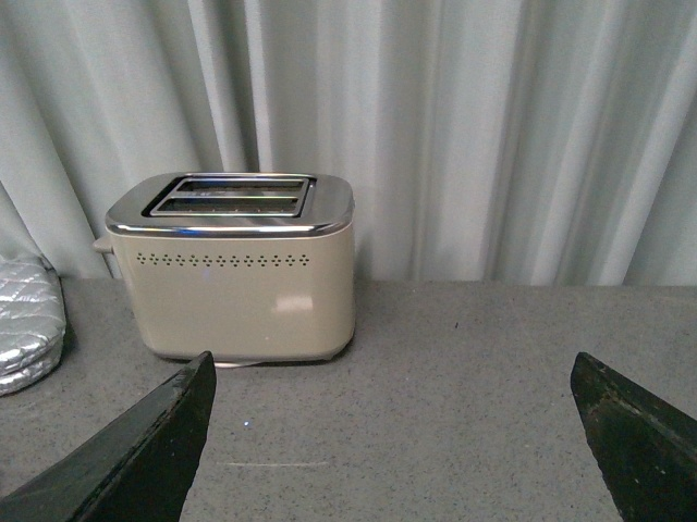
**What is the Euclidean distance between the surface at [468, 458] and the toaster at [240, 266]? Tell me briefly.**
Close to 281 mm.

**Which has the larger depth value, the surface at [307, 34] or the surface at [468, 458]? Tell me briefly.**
The surface at [307, 34], by depth.

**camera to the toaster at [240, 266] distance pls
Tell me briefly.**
About 424 mm from the camera.

